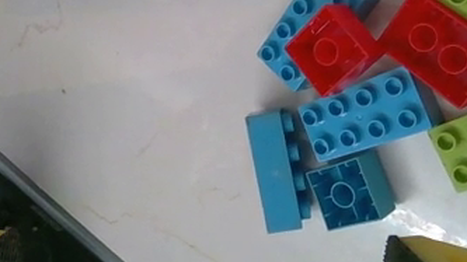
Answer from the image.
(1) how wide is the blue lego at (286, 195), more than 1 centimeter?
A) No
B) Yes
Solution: B
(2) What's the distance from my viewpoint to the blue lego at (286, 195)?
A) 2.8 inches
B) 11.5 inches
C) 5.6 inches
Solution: B
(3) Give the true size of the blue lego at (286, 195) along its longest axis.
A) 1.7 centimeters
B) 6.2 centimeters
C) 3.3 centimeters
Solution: B
